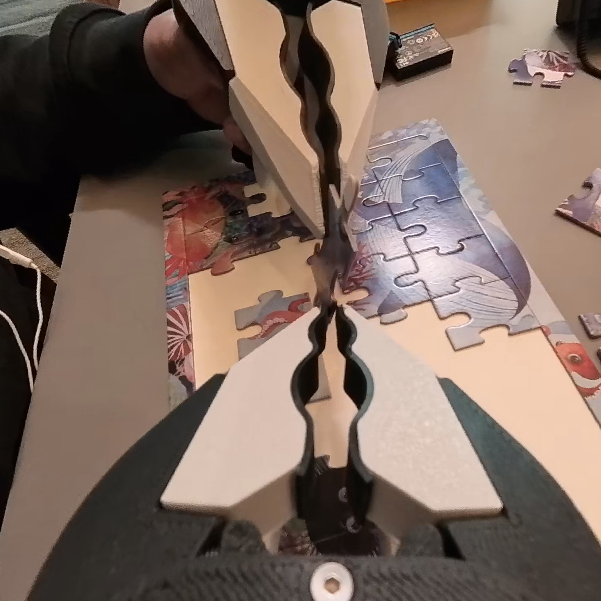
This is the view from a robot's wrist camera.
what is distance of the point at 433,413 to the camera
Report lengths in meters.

0.08

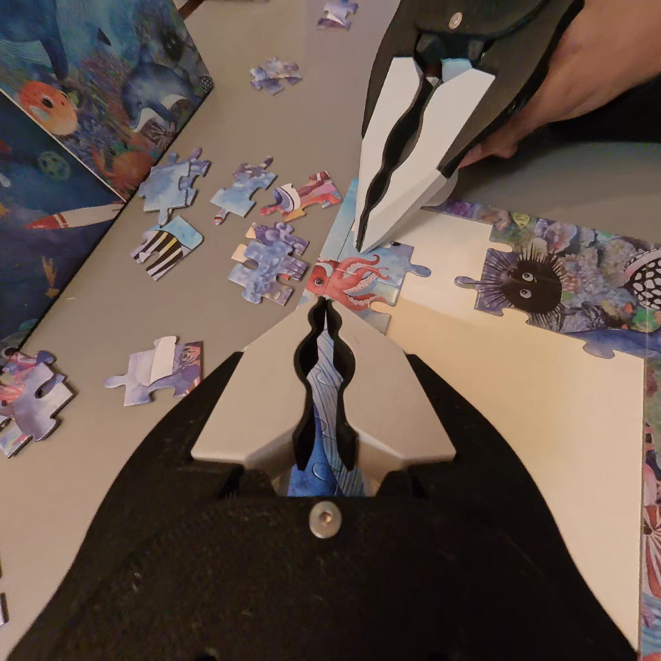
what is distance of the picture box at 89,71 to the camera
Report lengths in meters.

0.18

